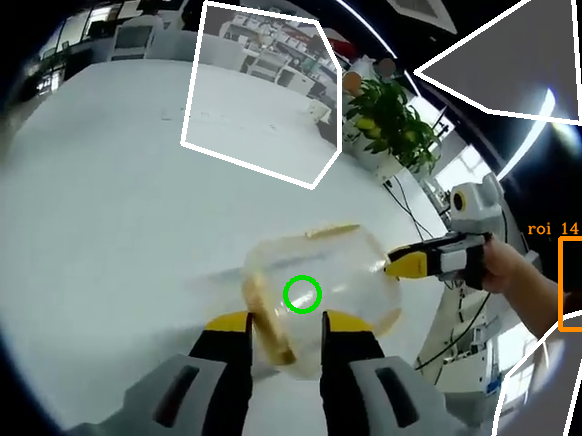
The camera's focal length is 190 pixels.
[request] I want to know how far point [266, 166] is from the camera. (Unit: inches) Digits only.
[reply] 12.5
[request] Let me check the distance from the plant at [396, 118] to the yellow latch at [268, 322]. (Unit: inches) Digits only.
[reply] 24.8
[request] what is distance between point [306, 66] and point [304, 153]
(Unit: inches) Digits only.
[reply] 156.6
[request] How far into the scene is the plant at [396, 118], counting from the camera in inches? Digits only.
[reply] 18.1
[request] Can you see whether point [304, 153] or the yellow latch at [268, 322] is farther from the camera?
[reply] point [304, 153]
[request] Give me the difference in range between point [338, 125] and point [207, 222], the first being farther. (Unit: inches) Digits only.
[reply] 17.8
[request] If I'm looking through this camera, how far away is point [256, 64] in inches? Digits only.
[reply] 77.9
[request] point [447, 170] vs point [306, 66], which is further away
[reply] point [447, 170]
